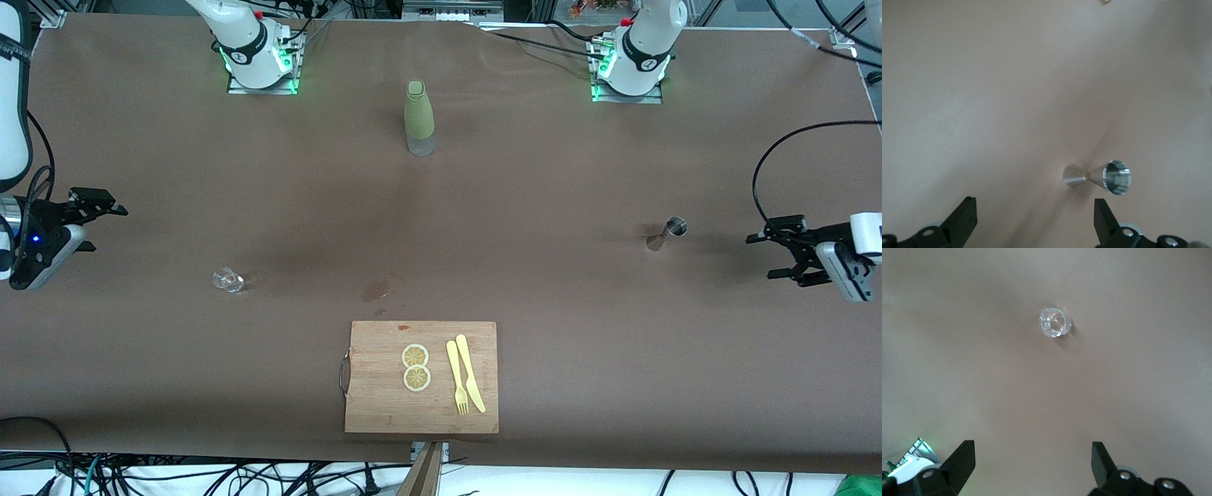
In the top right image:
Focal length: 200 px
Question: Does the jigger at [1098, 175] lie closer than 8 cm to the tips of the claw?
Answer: no

